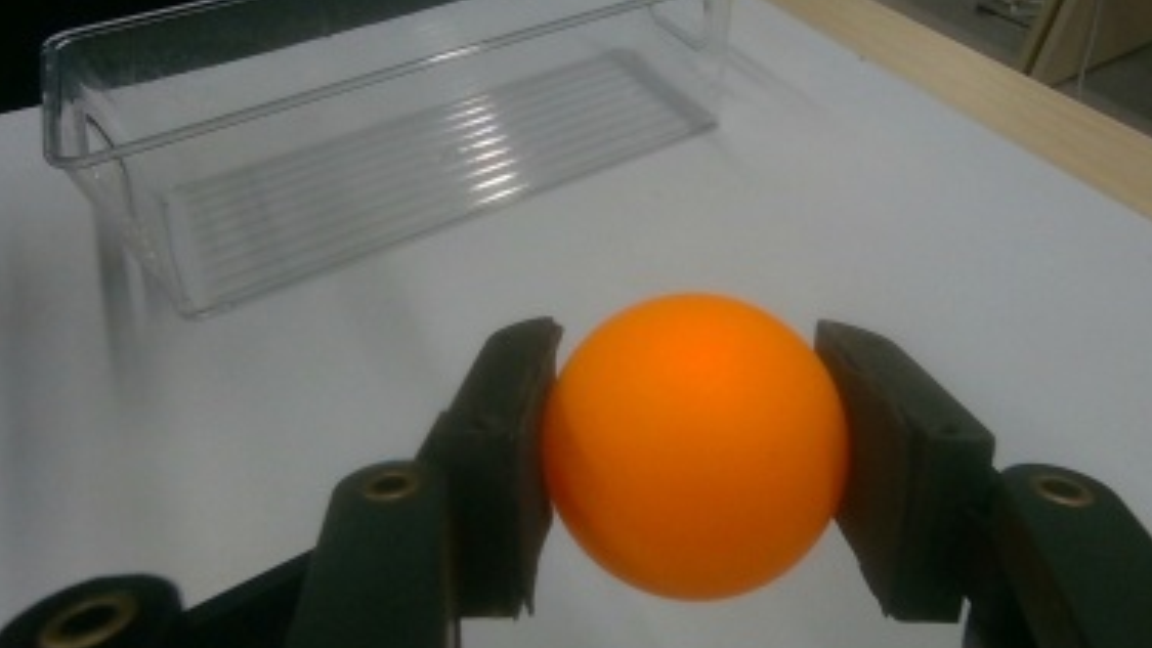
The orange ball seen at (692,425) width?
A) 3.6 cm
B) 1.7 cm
A)
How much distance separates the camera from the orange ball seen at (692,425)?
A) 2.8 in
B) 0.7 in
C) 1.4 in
A)
